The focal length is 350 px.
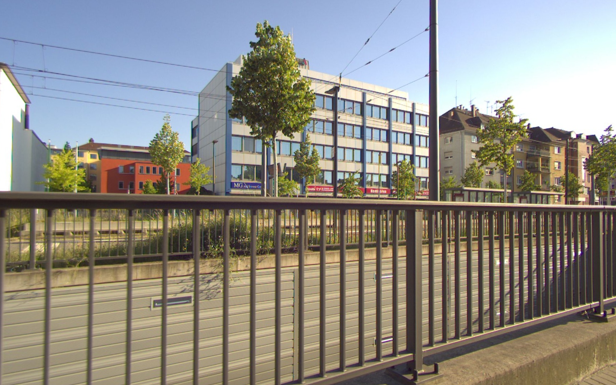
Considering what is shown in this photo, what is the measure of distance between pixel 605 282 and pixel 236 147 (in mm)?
41088

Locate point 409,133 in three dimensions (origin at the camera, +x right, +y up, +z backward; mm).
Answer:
(16384, 9097, -57985)

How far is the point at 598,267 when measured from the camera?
3467mm

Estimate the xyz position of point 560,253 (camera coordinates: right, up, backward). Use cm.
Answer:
(215, -50, -308)

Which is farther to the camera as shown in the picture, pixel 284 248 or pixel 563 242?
pixel 284 248

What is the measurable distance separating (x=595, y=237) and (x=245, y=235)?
589 centimetres

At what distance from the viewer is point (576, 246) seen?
3276 mm

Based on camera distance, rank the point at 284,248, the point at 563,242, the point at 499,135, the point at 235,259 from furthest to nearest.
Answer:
the point at 499,135 > the point at 284,248 > the point at 235,259 > the point at 563,242

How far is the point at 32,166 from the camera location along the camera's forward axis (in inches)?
1698

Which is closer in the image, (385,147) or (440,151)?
(385,147)

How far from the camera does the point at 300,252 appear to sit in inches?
299

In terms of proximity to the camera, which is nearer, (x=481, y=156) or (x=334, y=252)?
(x=334, y=252)

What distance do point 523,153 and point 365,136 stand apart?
140 feet

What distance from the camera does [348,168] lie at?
51009 mm

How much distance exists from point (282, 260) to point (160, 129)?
16.5 metres

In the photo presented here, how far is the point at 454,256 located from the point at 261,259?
6107 mm

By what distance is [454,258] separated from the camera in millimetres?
10349

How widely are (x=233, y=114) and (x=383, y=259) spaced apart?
5.02 metres

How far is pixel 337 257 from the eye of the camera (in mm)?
8145

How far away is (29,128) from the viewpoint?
135 feet

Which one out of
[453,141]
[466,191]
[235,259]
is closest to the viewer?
[235,259]

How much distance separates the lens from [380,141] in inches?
2141

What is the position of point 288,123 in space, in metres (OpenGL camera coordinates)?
(-0.46, 1.52, -8.19)
